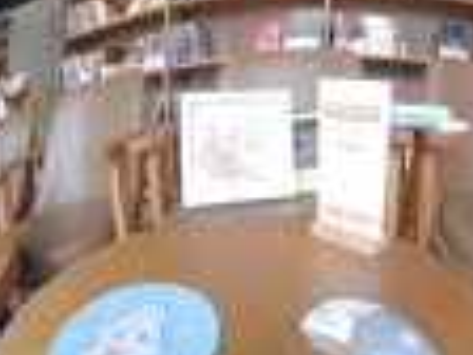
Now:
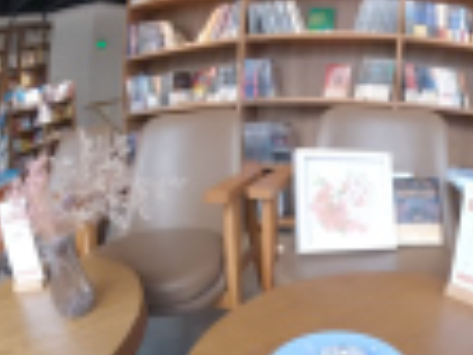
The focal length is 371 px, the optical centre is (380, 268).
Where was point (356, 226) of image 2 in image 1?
[249, 173]
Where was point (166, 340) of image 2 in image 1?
hidden
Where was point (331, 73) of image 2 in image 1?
[261, 32]
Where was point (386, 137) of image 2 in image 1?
[289, 77]
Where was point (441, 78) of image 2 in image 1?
[374, 26]
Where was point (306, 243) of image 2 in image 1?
[192, 195]
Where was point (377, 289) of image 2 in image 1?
[227, 232]
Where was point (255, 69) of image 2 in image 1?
[182, 34]
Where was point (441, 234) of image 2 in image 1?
hidden
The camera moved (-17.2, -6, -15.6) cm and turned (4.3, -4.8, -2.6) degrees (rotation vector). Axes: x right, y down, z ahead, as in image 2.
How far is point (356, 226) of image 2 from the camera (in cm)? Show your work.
In image 1: (249, 173)
Lens distortion: too large to triangulate
Depth ≈ 105.3 cm
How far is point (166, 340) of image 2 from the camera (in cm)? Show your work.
In image 1: hidden, so can't triangulate
Depth ≈ 123.9 cm
